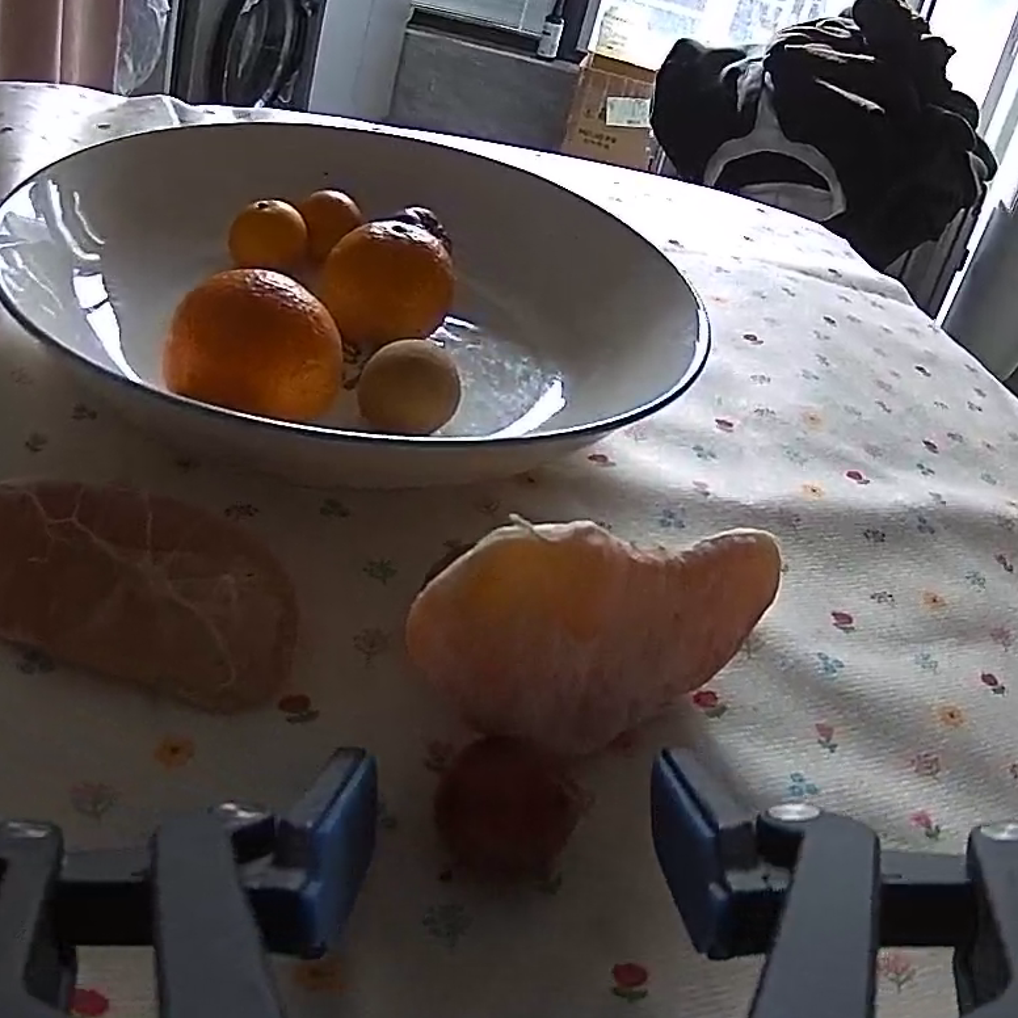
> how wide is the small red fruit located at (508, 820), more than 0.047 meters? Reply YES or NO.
NO
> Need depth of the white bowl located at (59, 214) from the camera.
around 0.258 meters
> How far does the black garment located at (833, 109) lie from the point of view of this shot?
around 1.066 meters
